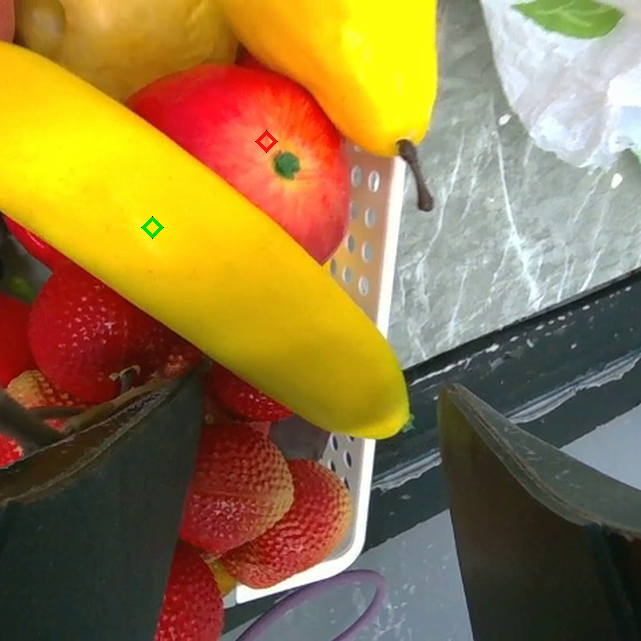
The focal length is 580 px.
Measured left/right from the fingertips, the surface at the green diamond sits 34 millimetres to the left.
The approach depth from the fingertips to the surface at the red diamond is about 59 millimetres.
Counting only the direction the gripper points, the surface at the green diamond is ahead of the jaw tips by 11 millimetres.
